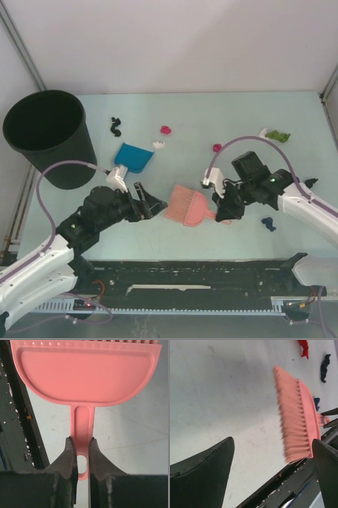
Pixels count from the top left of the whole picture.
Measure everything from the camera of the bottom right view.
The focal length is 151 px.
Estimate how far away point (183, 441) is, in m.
0.21
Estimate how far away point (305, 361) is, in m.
0.47
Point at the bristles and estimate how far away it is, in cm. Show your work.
Location: (295, 420)
Opposite edges: (287, 372), (298, 460)
Apparent size = sqrt((298 - 287)^2 + (460 - 372)^2) = 89 px
Actual size: about 11.8 cm
Depth = focal length * actual size / apparent size = 151 * 11.8 / 89 = 20.0 cm
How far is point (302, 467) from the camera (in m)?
0.41
